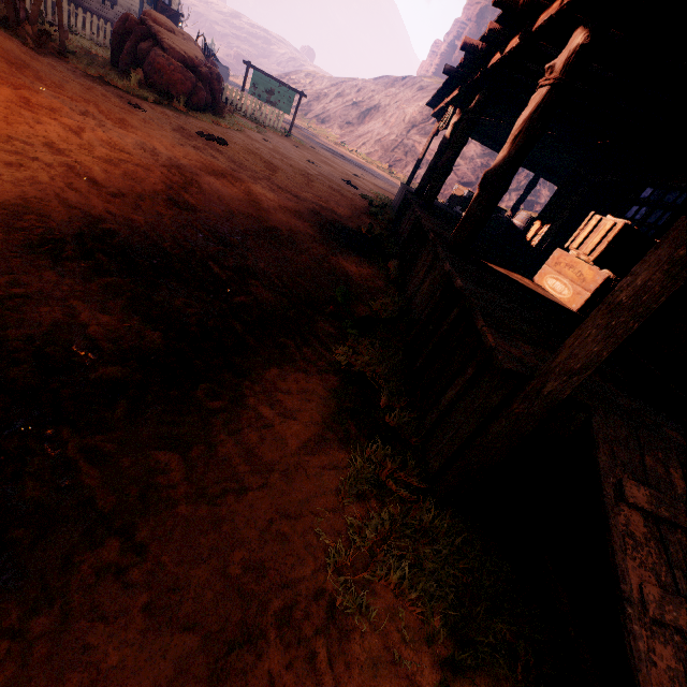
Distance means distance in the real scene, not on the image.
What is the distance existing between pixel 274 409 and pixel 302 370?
528 millimetres

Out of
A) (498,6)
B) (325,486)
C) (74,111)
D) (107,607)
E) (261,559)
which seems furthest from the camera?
(74,111)

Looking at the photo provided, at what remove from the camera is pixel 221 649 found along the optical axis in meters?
1.20

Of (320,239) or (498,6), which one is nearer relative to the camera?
(498,6)

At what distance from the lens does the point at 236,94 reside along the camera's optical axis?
17.4 metres

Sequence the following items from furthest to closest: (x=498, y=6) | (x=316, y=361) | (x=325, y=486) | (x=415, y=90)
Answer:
1. (x=415, y=90)
2. (x=498, y=6)
3. (x=316, y=361)
4. (x=325, y=486)

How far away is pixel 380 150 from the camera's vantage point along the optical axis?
42.9m

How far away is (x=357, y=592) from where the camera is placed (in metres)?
1.54

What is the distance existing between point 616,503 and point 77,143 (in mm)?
6582

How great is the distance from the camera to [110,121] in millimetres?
6035

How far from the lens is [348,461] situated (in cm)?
213

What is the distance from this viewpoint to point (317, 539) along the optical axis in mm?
1647

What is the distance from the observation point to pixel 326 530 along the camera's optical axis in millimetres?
1707

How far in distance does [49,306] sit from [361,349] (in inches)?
90.8

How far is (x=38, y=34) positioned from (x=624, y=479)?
538 inches

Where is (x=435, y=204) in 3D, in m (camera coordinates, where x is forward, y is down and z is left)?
(11.20, -4.53, -2.99)

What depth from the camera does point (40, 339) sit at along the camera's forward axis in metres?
1.90

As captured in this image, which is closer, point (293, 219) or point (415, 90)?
point (293, 219)

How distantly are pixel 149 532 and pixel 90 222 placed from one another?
2943 millimetres

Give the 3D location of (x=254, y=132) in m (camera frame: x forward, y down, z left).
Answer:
(14.23, -8.74, 3.67)

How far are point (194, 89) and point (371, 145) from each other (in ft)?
124

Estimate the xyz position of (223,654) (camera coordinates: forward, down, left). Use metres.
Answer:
(1.19, 1.08, 0.42)

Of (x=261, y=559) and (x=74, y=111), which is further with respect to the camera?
(x=74, y=111)
